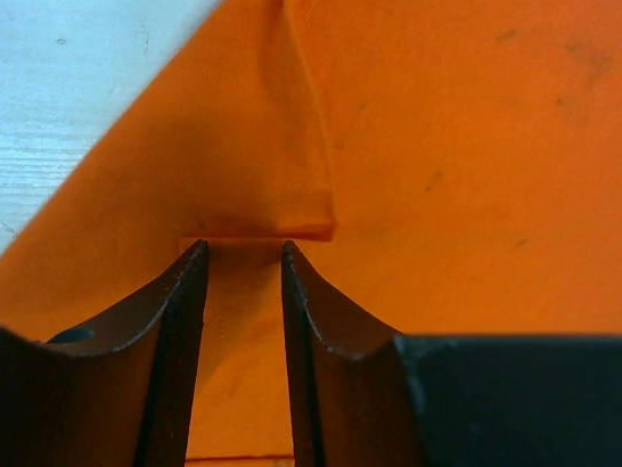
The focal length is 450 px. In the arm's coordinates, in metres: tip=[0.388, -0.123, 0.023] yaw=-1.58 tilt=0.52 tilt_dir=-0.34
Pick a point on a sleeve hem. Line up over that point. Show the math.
Sleeve hem: pixel (258, 231)
Going straight down, the gripper lands at: (235, 255)
Gap right in the picture ≈ 0.008 m
Gap up in the picture ≈ 0.009 m
Picture right, in the arm's axes = (cos(yaw), sin(yaw)) = (cos(-1.58), sin(-1.58)) = (-0.009, -1.000)
Picture up, in the arm's axes = (-sin(yaw), cos(yaw)) = (1.000, -0.009)
Move = gap right · picture right + gap up · picture up = 0.008 · (-0.009, -1.000) + 0.009 · (1.000, -0.009) = (0.009, -0.008) m
Goal = tip + move = (0.388, -0.123) + (0.009, -0.008) = (0.397, -0.131) m
Distance to move = √(0.009² + (-0.008)²) = 0.012 m
Lined up to begin with (within 0.02 m)? 0.012 < 0.02, so yes
